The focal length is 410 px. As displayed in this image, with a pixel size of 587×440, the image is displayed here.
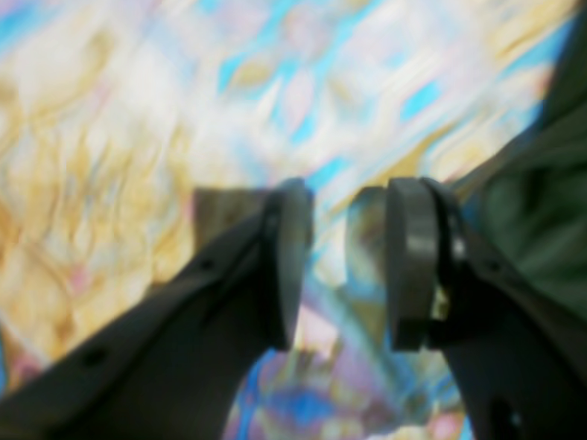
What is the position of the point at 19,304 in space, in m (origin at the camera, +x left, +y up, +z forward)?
(0.089, -0.028, 0.149)

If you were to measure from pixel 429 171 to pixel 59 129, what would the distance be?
11.8cm

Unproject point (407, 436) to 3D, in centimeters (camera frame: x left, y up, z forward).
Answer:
(-4.3, -8.1, 14.4)

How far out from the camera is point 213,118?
0.443 ft

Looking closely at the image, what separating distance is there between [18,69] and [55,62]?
1.1 cm

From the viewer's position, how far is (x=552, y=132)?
0.12 m

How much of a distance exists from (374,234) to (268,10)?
0.08 metres

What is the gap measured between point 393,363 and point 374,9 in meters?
0.12

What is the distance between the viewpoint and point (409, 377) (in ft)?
0.46

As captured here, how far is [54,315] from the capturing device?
0.15m

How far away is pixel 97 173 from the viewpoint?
0.461ft

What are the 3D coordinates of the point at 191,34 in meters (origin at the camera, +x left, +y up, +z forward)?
(0.030, 0.057, 0.132)

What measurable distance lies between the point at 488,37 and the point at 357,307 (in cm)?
10.0

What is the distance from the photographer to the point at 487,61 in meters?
0.12

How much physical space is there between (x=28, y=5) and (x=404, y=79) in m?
0.12

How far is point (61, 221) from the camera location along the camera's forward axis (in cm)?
14.4

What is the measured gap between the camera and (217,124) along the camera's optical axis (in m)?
0.14

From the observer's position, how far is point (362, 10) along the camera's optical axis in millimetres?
126
